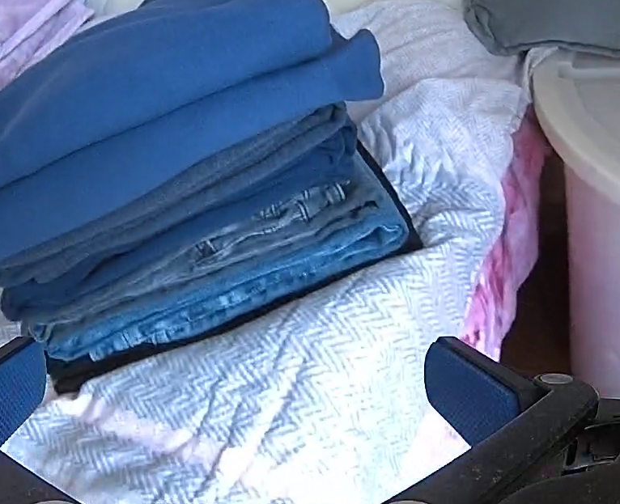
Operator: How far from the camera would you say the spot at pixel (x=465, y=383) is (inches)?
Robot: 4.3
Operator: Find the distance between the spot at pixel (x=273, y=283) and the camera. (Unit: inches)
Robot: 17.3
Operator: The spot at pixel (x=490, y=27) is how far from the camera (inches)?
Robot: 24.6
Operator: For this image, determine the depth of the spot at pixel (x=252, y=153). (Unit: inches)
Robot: 14.7
